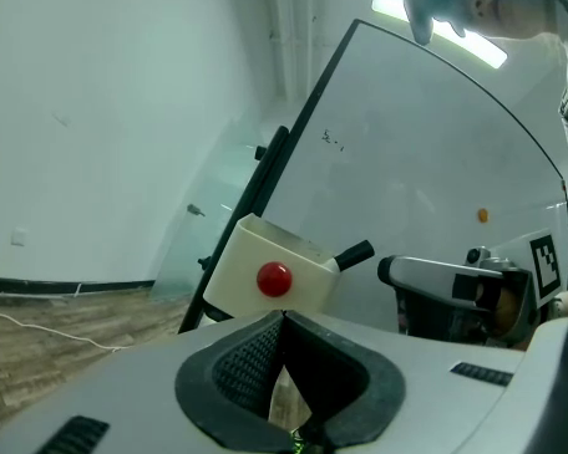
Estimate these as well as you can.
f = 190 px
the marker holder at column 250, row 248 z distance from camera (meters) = 0.18
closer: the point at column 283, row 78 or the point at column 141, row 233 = point at column 141, row 233
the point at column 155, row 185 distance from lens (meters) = 1.45
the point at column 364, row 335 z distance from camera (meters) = 0.08
